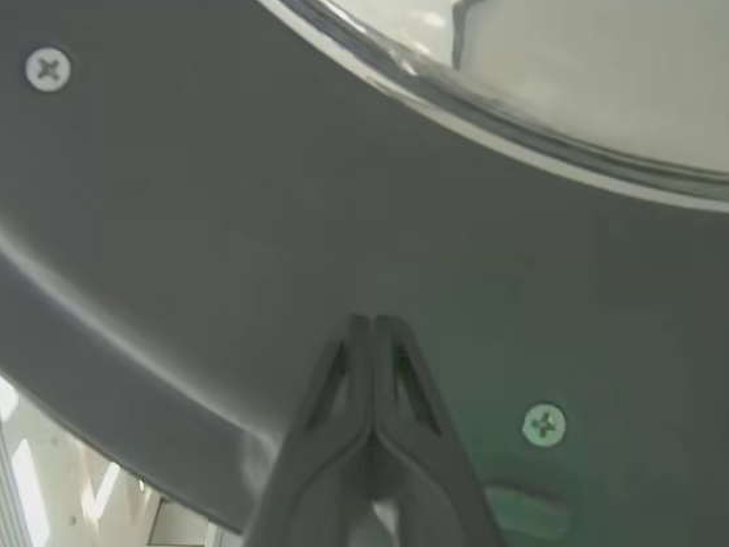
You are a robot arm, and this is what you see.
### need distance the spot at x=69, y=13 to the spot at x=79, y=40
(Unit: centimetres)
0.6 centimeters

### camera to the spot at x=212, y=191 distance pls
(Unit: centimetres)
12.7 centimeters

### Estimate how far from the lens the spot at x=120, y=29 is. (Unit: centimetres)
12.7 centimeters

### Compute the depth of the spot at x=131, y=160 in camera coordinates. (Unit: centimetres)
12.5 centimeters

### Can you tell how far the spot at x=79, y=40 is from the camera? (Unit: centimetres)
12.6 centimeters

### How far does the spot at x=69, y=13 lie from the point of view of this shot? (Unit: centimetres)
12.6 centimeters

